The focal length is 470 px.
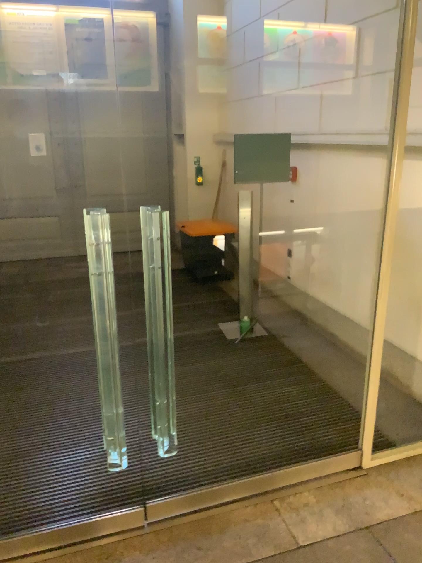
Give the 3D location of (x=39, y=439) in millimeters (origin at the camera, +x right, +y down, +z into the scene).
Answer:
(-1064, 1026, 2932)

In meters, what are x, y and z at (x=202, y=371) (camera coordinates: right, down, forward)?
(-0.06, 0.77, 3.78)

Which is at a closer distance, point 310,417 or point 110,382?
point 110,382

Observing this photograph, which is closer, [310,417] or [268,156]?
[310,417]

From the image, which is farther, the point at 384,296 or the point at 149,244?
the point at 384,296

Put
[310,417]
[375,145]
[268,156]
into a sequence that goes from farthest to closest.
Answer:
1. [268,156]
2. [375,145]
3. [310,417]

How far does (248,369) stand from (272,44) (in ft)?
11.0

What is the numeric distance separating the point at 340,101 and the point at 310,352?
2109mm

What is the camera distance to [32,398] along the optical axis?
3.39 metres

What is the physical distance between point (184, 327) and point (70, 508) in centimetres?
237

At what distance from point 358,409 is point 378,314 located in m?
1.15

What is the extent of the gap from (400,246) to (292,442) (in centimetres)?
141

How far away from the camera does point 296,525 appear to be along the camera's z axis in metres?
2.28

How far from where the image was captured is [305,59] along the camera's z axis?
4.32 m

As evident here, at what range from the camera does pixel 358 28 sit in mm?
3551

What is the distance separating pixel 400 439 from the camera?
9.44ft

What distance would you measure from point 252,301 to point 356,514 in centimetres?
242

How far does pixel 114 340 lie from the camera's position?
206 centimetres

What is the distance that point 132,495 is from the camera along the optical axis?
2439 millimetres

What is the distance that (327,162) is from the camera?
415cm

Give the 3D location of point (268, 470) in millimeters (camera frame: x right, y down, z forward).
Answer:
(324, 1091, 2627)

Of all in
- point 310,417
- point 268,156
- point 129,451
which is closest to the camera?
point 129,451

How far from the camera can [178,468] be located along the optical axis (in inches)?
105
